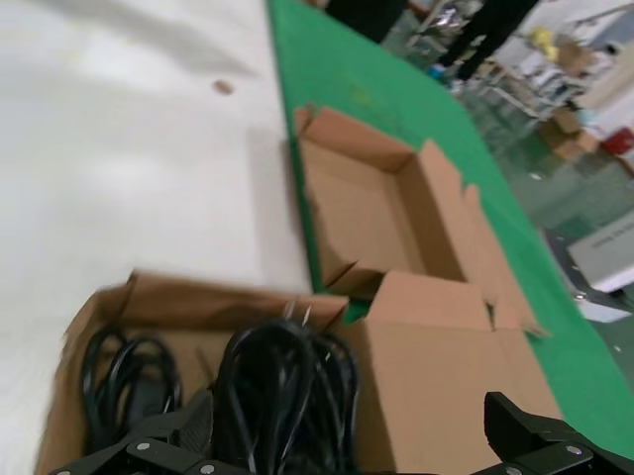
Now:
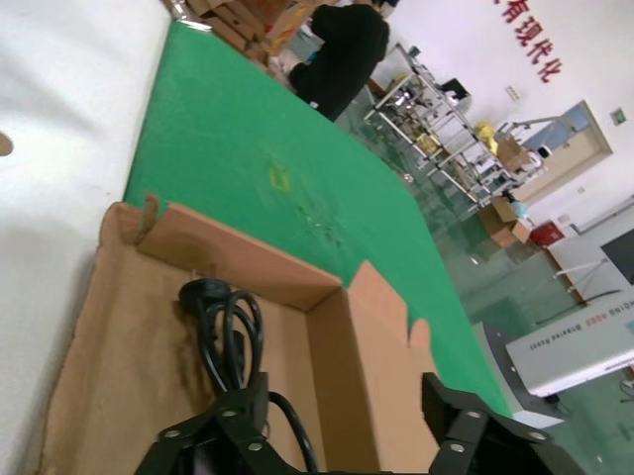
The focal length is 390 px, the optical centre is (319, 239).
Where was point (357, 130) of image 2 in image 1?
[403, 57]
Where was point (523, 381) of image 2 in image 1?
[586, 278]
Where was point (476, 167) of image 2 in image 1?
[534, 79]
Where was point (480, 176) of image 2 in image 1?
[539, 88]
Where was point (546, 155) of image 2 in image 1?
[616, 52]
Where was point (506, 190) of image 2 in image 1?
[569, 99]
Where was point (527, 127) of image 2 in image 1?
[592, 23]
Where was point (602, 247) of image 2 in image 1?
out of view
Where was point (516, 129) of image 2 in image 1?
[580, 27]
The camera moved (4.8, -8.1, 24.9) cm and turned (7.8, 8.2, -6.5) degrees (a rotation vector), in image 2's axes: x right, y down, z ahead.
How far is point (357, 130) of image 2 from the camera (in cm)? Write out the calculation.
Match in image 1: (403, 57)
Lens distortion: small
Corrected for the turn = (403, 57) rotated by (-7.8, -8.2, 6.5) degrees = (359, 128)
Parallax in x = 359 - 357 = 2 px, too small to triangulate
Estimated depth: about 390.1 cm
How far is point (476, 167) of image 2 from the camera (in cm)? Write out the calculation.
Match in image 1: (534, 79)
Lens distortion: small
Corrected for the turn = (534, 79) rotated by (-7.8, -8.2, 6.5) degrees = (471, 166)
Parallax in x = 471 - 476 = -5 px, too small to triangulate
Estimated depth: about 520.5 cm
